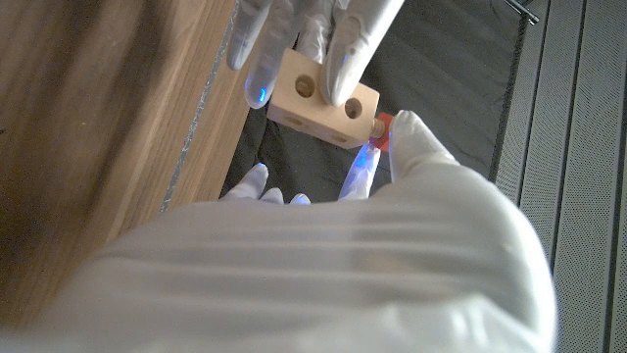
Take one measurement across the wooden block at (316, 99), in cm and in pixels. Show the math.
Real span ≈ 5.6 cm
Edges: (276, 83), (372, 121)
Span in pixels = √((372 − 276)² + (121 − 83)²) = 103 px
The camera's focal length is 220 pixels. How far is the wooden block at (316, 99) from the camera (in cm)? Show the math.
Distance = focal length × real span ÷ span in pixels = 220 × 5.6 ÷ 103 = 12.0 cm
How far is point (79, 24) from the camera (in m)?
0.122
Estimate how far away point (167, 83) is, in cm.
21.1
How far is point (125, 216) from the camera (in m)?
0.213
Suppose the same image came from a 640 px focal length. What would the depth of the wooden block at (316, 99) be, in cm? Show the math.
Distance = focal length × real span ÷ span in pixels = 640 × 5.6 ÷ 103 = 34.8 cm
